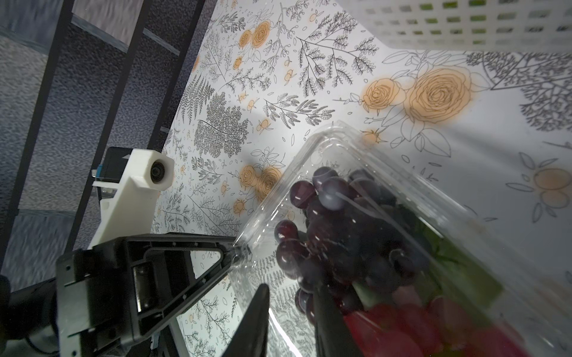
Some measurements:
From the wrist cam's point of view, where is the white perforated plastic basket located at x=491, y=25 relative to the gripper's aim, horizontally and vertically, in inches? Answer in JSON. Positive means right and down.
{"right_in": 4.2, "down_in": -4.3}
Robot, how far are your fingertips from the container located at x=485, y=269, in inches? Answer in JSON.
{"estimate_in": 4.7}
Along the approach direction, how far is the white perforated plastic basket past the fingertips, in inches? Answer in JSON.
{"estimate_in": 2.6}
